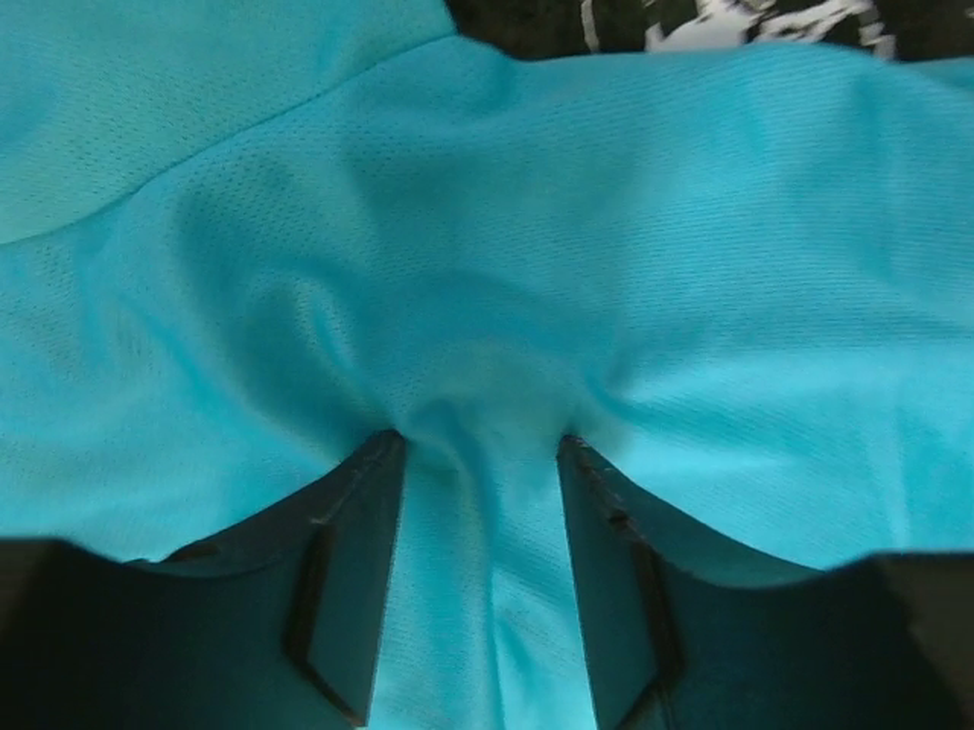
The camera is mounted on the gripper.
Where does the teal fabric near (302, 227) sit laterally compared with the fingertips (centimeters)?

3.6 cm left.

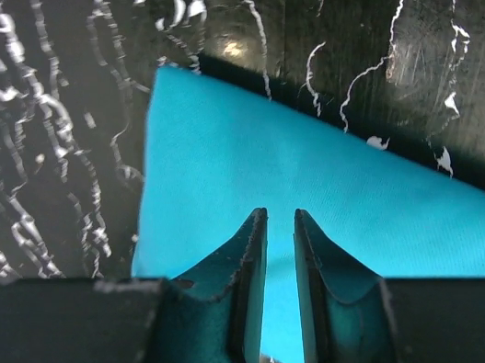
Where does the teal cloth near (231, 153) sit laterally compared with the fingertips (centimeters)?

2.5 cm left.

